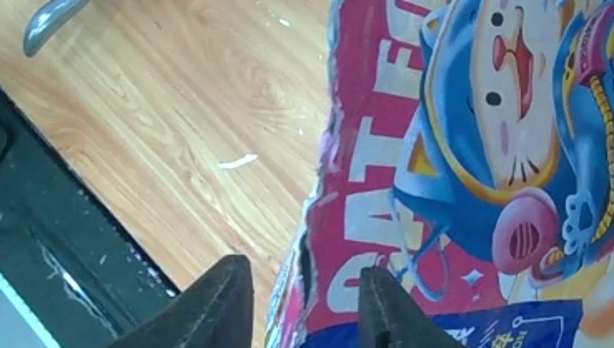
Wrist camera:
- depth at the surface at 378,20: 19.7 centimetres
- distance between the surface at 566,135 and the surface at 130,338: 21.4 centimetres
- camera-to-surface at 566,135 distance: 27.3 centimetres
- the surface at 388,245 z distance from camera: 21.8 centimetres
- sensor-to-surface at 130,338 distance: 10.3 centimetres
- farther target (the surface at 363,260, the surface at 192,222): the surface at 192,222
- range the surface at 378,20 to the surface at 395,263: 7.5 centimetres
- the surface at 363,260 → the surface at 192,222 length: 35.9 centimetres
